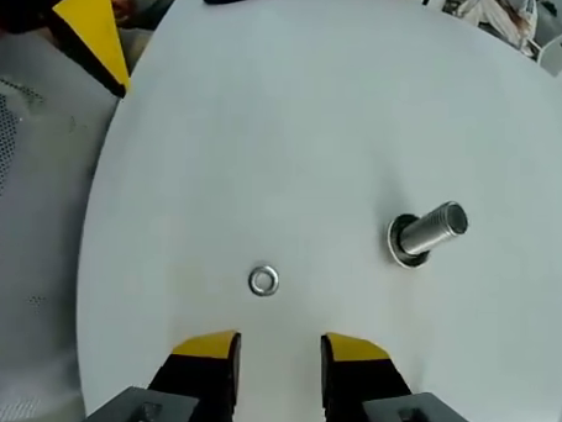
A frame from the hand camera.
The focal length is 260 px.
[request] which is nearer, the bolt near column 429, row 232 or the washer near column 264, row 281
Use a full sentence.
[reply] From the camera's viewpoint, the closer of the bolt near column 429, row 232 and the washer near column 264, row 281 is the bolt.
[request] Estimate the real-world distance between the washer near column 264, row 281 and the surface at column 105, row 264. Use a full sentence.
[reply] Between the washer near column 264, row 281 and the surface at column 105, row 264, the distance is 11.8 centimetres.
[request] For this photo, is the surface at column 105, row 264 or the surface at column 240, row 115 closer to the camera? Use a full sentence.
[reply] In the depth comparison of the surface at column 105, row 264 and the surface at column 240, row 115, the closer one is the surface at column 105, row 264.
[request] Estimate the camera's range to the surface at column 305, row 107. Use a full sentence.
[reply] Looking through the camera, the surface at column 305, row 107 is about 20.4 centimetres away.
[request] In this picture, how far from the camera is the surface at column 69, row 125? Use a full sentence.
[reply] Measured from the camera, the surface at column 69, row 125 is 16.9 centimetres away.
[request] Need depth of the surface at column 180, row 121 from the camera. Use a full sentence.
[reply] The depth at the surface at column 180, row 121 is 19.7 centimetres.
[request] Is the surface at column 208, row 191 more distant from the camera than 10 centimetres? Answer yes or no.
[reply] Yes.
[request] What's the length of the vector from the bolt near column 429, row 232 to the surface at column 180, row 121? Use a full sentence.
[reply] The direct distance between the bolt near column 429, row 232 and the surface at column 180, row 121 works out to 19.7 centimetres.
